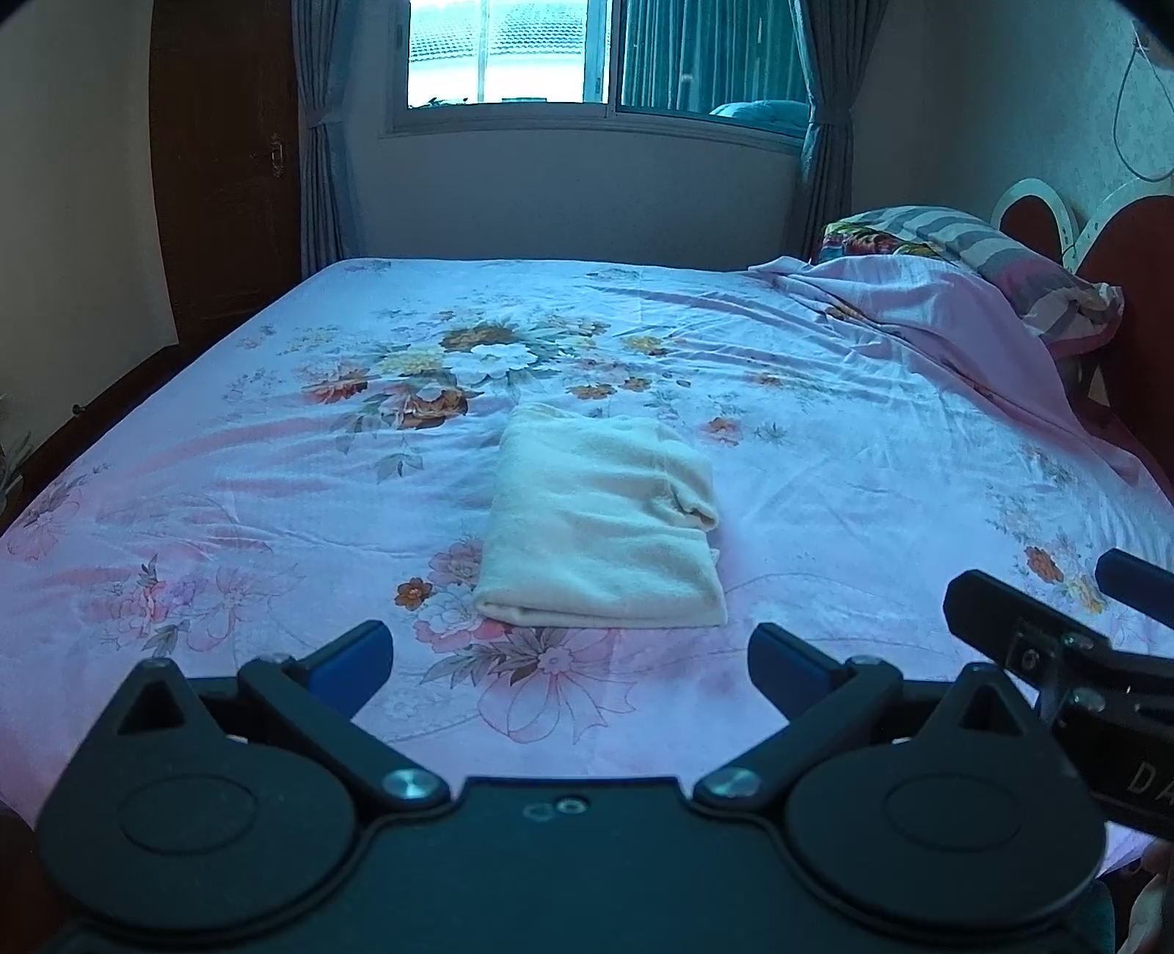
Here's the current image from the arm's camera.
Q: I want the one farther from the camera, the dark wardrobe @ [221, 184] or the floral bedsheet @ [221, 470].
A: the dark wardrobe
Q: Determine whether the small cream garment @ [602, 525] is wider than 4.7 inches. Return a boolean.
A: true
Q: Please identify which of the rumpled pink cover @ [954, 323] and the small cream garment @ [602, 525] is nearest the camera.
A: the small cream garment
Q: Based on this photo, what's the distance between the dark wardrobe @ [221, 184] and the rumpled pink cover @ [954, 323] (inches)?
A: 105.5 inches
